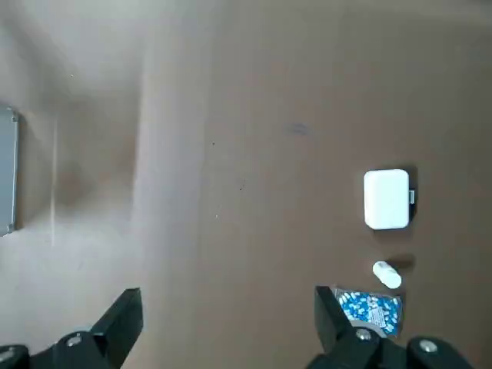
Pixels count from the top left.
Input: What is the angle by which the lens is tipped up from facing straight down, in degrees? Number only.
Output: 7
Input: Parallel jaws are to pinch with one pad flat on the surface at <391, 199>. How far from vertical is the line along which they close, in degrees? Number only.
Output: 1
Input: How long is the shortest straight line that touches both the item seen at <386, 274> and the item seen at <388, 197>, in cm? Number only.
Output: 7.3
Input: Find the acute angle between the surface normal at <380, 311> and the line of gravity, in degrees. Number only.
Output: 6
